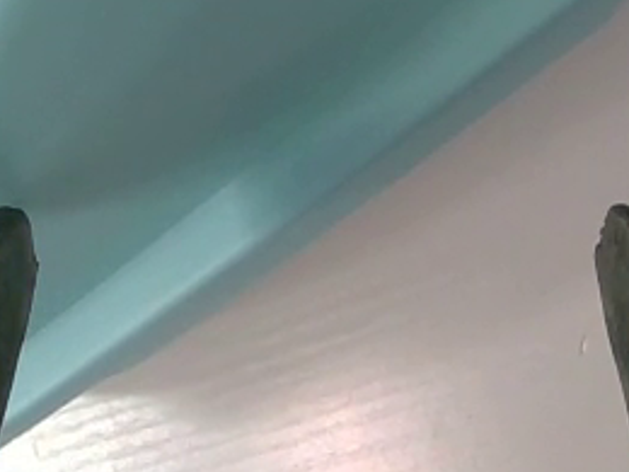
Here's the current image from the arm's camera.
So how far away from us is the spot at <487, 13> in this picture?
approx. 144 mm

Say the depth of the spot at <56, 357>.
approx. 192 mm

How far away from the viewer does the spot at <209, 449> sit?
approx. 289 mm

Tell me how far into the scene the spot at <422, 47> sits, measured from the camera.
approx. 150 mm

The spot at <209, 449> is how far from the spot at <56, 357>?
approx. 106 mm

